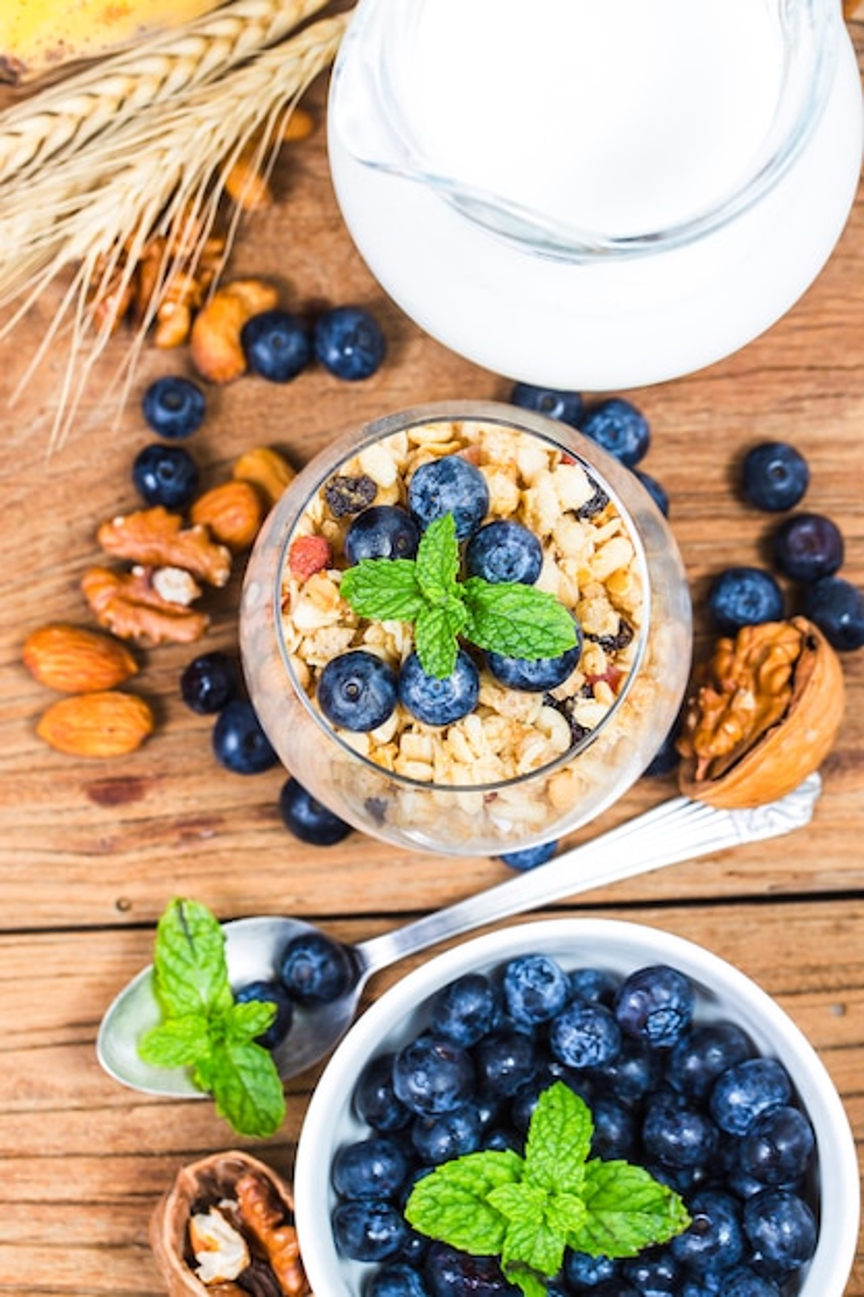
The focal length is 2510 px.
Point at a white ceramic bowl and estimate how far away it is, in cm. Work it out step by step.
Location: (618, 960)
Edge pixels: (320, 1084), (825, 1076)
Apparent span = sqrt((825 - 320)**2 + (1084 - 1076)**2) = 505 px
Actual span ~ 9.9 cm
Distance from the camera = focal length * actual span / apparent span = 2510 * 9.9 / 505 = 49.2 cm
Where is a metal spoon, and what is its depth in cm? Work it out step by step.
Location: (475, 912)
Edge pixels: (102, 1055), (817, 788)
Apparent span = sqrt((817 - 102)**2 + (1055 - 788)**2) = 763 px
Actual span ~ 16.1 cm
Distance from the camera = focal length * actual span / apparent span = 2510 * 16.1 / 763 = 53.0 cm
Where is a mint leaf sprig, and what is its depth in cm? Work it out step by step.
Location: (545, 1198)
Edge pixels: (407, 1204), (678, 1196)
Apparent span = sqrt((678 - 407)**2 + (1204 - 1196)**2) = 271 px
Actual span ~ 5.2 cm
Distance from the camera = focal length * actual span / apparent span = 2510 * 5.2 / 271 = 48.2 cm
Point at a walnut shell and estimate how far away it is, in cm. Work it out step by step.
Location: (761, 715)
Edge pixels: (707, 800), (815, 626)
Apparent span = sqrt((815 - 707)**2 + (800 - 626)**2) = 205 px
Actual span ~ 4.2 cm
Distance from the camera = focal length * actual span / apparent span = 2510 * 4.2 / 205 = 51.4 cm
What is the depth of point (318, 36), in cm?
52.6
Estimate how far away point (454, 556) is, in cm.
45.7
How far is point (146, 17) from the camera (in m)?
0.529
